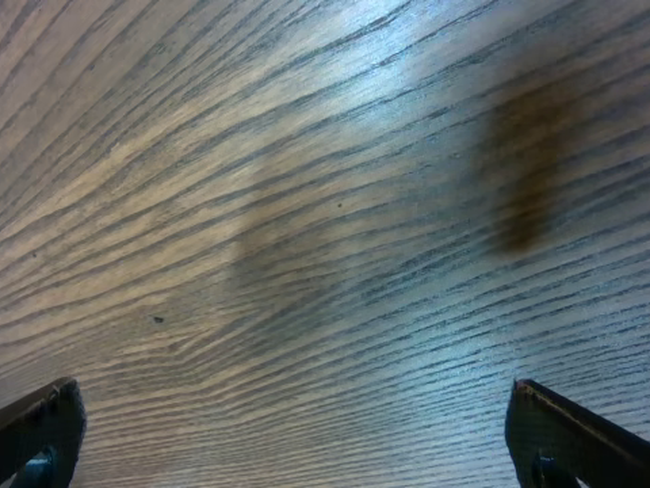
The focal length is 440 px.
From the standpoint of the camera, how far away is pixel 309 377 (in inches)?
6.23

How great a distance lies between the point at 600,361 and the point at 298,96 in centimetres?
11.2

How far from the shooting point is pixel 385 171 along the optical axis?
12.3 cm

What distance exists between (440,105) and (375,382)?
0.091 metres

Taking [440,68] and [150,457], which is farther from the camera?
[150,457]

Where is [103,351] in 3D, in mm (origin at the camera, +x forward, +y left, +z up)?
(184, 96, -47)

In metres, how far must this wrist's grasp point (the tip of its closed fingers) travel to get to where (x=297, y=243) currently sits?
0.056

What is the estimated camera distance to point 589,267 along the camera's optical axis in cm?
11.9

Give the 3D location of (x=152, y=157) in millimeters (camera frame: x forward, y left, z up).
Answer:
(141, 57, 28)

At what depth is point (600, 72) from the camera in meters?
0.102

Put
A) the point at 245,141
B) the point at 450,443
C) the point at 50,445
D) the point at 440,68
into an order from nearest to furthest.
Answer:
the point at 50,445, the point at 440,68, the point at 245,141, the point at 450,443

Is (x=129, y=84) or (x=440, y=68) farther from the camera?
(x=129, y=84)

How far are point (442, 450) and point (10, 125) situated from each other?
193 mm

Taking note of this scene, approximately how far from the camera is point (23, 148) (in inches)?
6.06

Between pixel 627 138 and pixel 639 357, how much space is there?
0.196 ft

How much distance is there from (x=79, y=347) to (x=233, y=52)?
0.480ft

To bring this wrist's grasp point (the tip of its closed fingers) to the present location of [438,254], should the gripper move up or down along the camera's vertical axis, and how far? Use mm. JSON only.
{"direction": "up", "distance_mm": 31}

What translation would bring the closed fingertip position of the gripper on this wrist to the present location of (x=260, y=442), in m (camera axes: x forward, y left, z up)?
(0.084, 0.019, -0.047)

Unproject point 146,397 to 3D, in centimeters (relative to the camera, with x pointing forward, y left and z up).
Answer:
(18.7, 7.8, -6.8)

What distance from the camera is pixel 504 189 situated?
117 millimetres

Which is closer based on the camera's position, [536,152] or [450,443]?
[536,152]

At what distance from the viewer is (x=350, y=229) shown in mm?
132

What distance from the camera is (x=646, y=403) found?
0.129 meters

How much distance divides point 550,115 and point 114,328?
0.170 m

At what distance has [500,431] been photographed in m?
0.145

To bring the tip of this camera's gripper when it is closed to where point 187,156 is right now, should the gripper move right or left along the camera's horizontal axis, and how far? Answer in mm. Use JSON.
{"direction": "left", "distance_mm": 37}

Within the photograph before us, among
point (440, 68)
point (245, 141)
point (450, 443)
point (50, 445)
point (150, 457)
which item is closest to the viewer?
point (50, 445)
